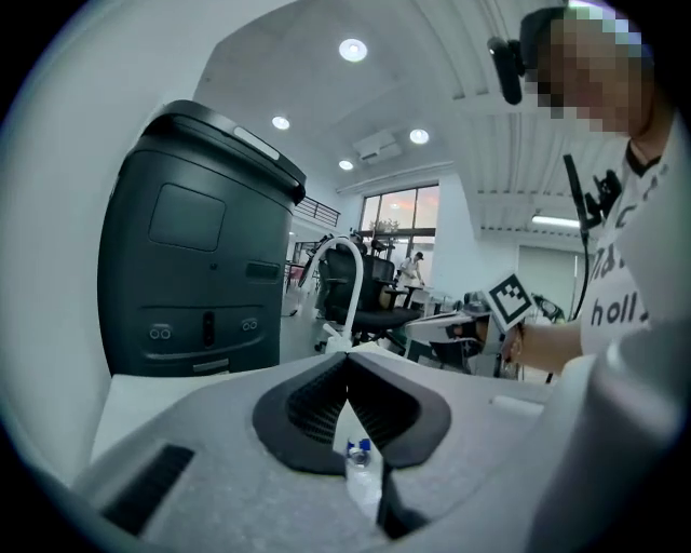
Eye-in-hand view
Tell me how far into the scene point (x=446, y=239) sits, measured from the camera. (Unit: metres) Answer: It's 4.308 metres away.
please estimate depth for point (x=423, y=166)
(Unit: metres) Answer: Point (x=423, y=166) sits about 4.671 metres away.
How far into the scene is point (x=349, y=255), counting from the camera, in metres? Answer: The depth is 1.660 metres.
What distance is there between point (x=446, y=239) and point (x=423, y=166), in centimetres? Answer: Estimated: 266.3 centimetres.
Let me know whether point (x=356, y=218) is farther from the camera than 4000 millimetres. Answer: Yes
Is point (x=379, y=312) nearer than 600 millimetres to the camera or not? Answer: No
